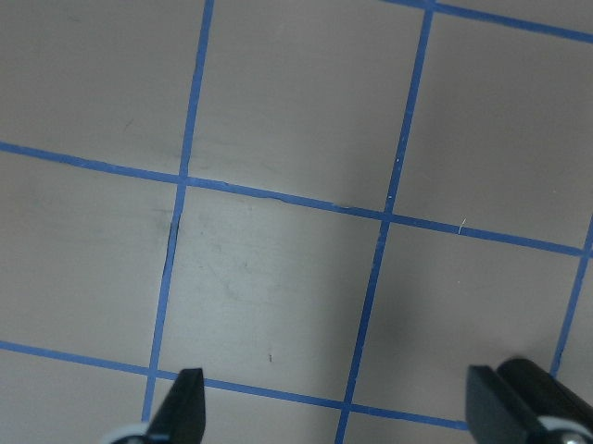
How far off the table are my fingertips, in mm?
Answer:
roughly 343 millimeters
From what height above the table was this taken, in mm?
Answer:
roughly 495 millimeters
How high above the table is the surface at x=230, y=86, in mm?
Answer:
roughly 0 millimeters
